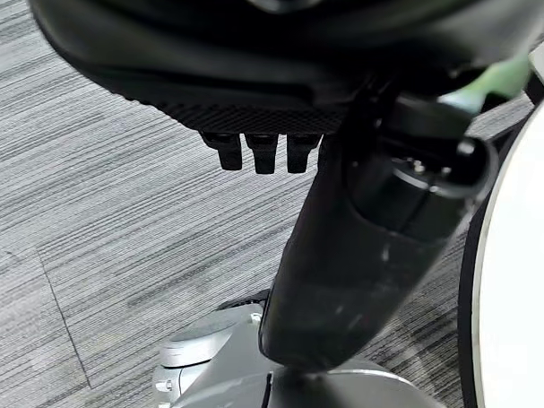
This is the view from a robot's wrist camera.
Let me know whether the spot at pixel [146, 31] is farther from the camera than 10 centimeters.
No.
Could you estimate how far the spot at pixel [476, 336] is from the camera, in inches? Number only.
8.6
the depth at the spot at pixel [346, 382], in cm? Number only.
8.0
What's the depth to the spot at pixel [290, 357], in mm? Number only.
85
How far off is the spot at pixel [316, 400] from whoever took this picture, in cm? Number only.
7.7
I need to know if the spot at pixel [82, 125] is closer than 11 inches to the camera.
No.
